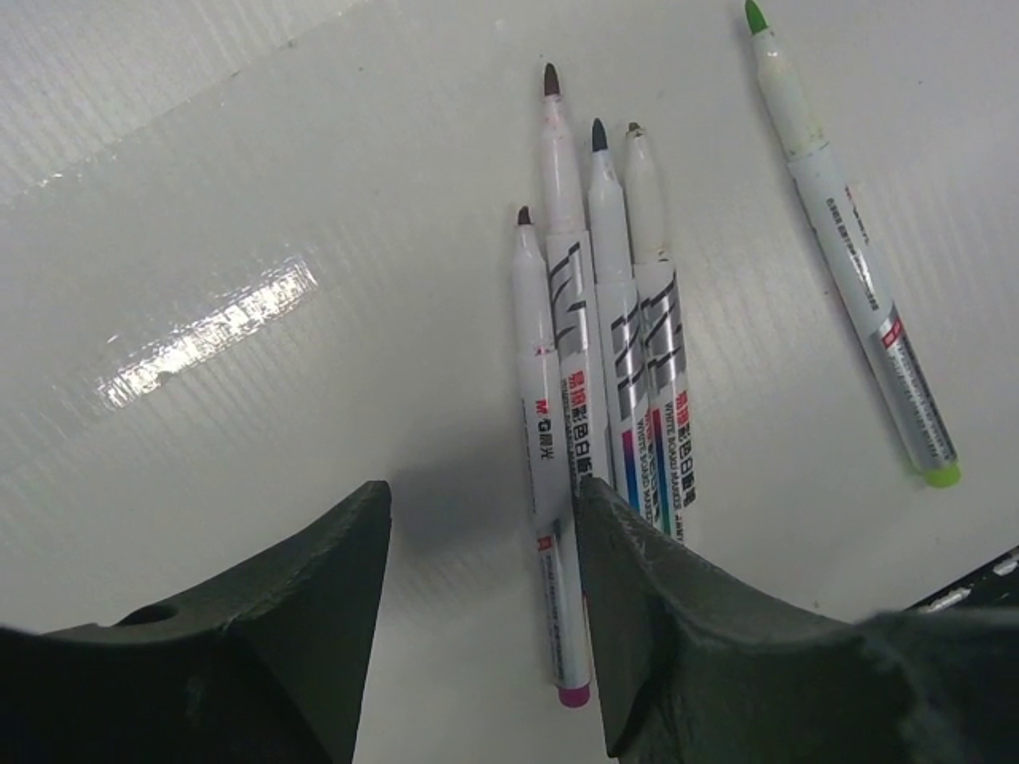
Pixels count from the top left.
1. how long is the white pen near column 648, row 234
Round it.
About 9 cm
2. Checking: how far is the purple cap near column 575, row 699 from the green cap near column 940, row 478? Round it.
About 12 cm
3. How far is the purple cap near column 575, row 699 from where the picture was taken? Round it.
About 17 cm
